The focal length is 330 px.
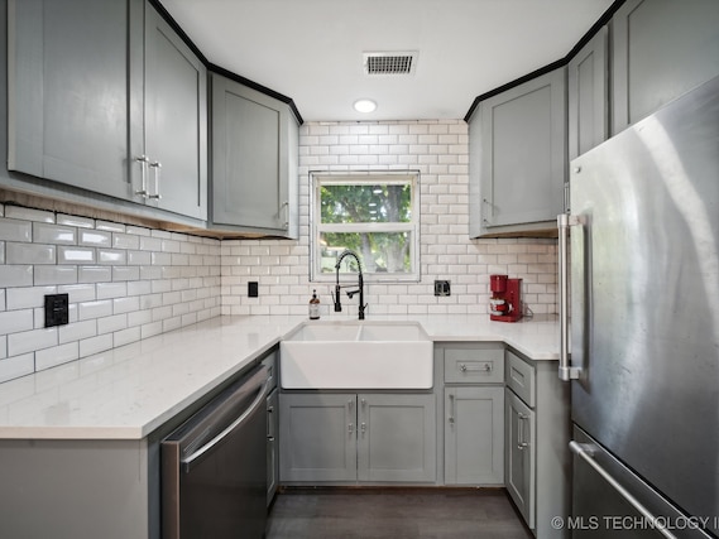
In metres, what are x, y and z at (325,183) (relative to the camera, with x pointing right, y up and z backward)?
(-0.25, 0.66, -2.50)

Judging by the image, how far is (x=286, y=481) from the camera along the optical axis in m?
1.77

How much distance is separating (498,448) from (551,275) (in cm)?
125

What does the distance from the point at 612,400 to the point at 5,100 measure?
1818 mm

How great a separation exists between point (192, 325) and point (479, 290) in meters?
1.91

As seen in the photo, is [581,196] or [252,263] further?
[252,263]

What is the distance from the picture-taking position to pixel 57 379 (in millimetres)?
1088

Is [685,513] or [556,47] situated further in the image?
[556,47]

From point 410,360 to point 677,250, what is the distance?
3.90 ft

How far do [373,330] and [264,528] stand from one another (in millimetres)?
1155

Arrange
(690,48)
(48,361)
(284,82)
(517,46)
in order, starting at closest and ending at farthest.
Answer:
(690,48)
(48,361)
(517,46)
(284,82)

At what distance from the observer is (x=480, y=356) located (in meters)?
1.70

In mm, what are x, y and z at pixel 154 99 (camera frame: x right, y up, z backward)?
(-801, 674, -1333)

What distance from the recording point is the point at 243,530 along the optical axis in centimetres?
118

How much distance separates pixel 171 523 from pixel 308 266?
1.72 metres

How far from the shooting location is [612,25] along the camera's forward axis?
1.34 metres

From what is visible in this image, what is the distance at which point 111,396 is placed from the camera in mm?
927

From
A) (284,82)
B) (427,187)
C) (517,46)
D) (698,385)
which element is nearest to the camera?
(698,385)

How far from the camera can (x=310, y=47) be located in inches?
64.0

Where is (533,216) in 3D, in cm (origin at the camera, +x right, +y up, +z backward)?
(98, 30, -177)

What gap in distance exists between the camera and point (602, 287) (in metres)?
1.02

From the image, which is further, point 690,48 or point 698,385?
point 690,48

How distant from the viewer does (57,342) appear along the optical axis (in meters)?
1.22
